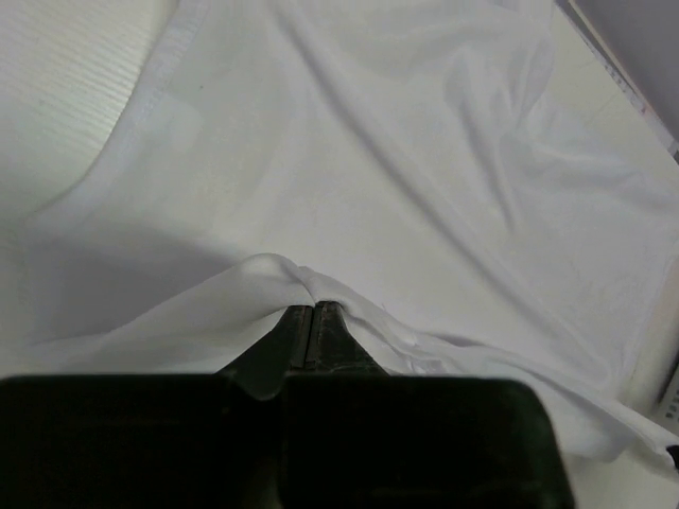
**Question:** How much distance lies between pixel column 479, row 188 and pixel column 403, row 312, point to point in millimeters? Tell me briefly.
**Answer:** ~118 mm

**Question:** I'd like the distance from the camera to pixel column 81, row 109. I need it in millimeters. Tell me briefly.
**Answer:** Looks like 212 mm.

**Question:** Find the depth of pixel column 403, row 312. I need it in millimeters. Tell me briefly.
**Answer:** 325 mm.

**Question:** Length of the straight line joining pixel column 361, row 264 and pixel column 260, row 476 in millimeters? Tell me briefly.
**Answer:** Somewhere around 246 mm.

**Question:** How far from pixel column 261, row 220 is pixel column 582, row 194 in millimeters? Tell me briefly.
**Answer:** Around 315 mm.

**Question:** Compare the depth of pixel column 260, row 476 and pixel column 582, row 194; which is closer to the camera? Tell me briefly.
**Answer:** Pixel column 260, row 476, I think.

